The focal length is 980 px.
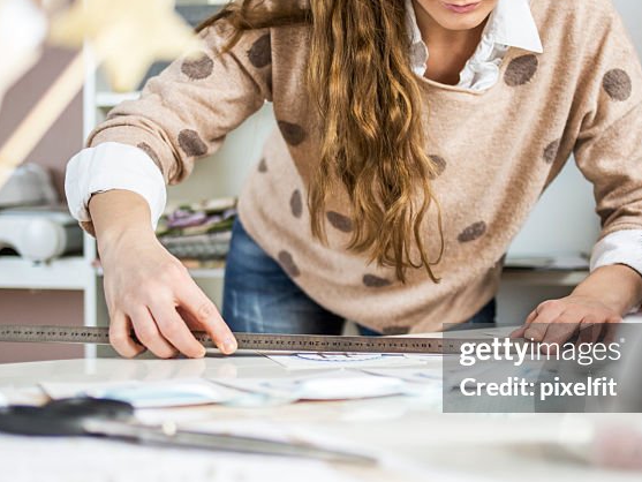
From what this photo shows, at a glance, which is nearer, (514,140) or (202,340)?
(202,340)

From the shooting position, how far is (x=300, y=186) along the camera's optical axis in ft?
4.08

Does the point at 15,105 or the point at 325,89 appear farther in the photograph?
the point at 15,105

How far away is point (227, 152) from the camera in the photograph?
2288 mm

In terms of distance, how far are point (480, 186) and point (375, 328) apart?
244mm

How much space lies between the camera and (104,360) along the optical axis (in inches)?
35.4

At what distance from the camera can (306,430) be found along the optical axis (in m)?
0.56

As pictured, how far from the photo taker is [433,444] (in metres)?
0.53

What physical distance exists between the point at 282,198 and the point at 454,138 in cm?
26

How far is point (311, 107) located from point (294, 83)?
3cm

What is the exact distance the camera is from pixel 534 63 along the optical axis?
1117mm

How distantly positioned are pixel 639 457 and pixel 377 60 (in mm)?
641

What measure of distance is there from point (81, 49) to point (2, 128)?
6.55ft

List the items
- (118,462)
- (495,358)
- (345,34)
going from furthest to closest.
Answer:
(345,34) → (495,358) → (118,462)

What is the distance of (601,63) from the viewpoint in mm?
1092

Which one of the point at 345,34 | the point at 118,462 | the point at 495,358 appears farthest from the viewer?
the point at 345,34

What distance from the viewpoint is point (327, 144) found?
3.40 feet

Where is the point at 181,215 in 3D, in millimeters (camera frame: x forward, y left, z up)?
(2025, 287, 53)

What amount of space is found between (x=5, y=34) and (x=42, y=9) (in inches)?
0.6

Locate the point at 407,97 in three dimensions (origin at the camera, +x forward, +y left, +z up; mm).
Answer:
(1036, -91, 151)

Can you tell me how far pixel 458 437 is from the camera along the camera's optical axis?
21.4 inches

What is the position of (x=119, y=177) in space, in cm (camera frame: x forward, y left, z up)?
(93, 19, 6)

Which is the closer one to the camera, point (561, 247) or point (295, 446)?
point (295, 446)
